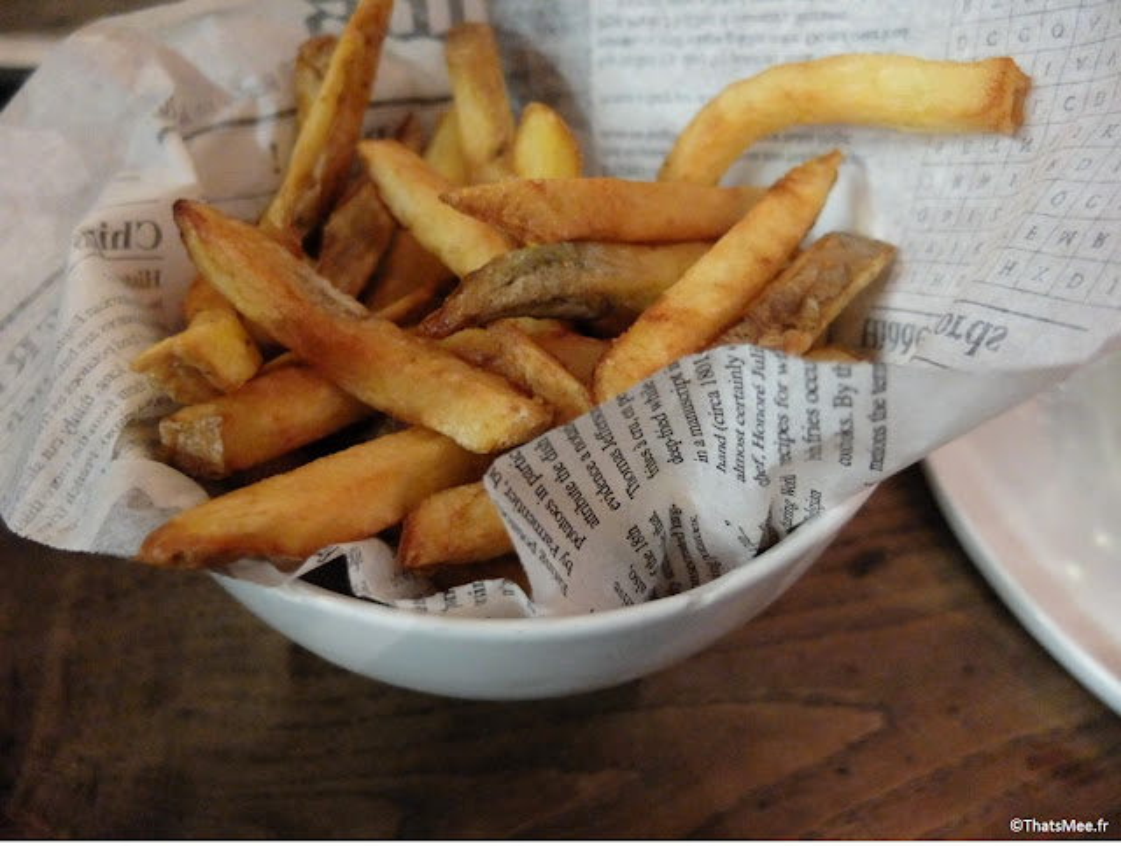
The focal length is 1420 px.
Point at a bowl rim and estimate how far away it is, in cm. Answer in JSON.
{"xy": [566, 622], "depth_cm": 28.2}
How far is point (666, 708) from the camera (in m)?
0.35
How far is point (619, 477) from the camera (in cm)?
29.8
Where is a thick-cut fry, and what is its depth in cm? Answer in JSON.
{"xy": [354, 340], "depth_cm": 31.5}
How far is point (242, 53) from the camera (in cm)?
40.3
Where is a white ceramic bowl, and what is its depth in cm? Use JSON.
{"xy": [536, 638], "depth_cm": 28.3}
